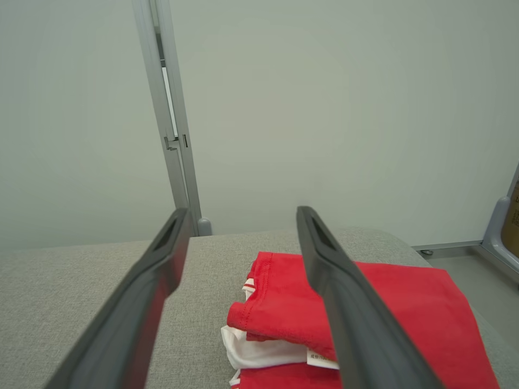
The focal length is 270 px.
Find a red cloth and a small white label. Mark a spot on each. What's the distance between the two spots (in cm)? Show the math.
Red cloth: at (281, 314), depth ≈ 21.6 cm
Small white label: at (317, 360), depth ≈ 19.8 cm
Gap across the image ≈ 3.7 cm
Depth gap = 21.6 − 19.8 = 1.8 cm
Straight-line distance = √(gap across the image² + depth gap²) = √(3.7² + 1.8²) = 4.1 cm
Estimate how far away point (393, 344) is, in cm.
5.7
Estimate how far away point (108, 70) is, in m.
0.509
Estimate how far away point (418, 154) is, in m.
0.656
